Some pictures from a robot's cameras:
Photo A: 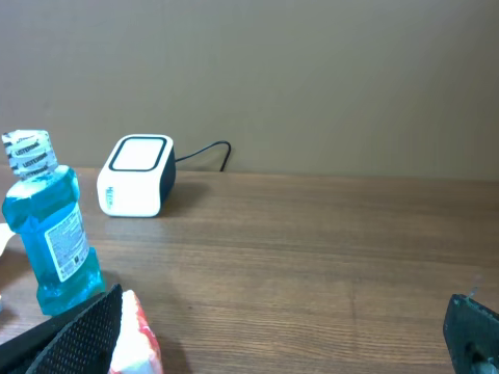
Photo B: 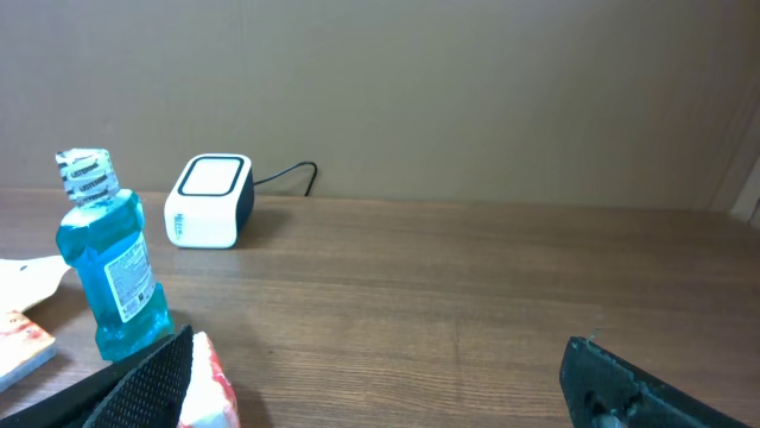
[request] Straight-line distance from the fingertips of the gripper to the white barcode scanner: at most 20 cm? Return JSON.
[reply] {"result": false}
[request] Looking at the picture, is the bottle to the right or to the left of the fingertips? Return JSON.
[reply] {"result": "left"}
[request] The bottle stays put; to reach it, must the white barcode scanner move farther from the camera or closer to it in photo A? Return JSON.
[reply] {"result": "closer"}
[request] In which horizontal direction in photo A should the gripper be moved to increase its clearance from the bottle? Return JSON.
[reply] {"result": "right"}
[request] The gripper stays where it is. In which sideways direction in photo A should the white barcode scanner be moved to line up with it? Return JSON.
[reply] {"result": "right"}
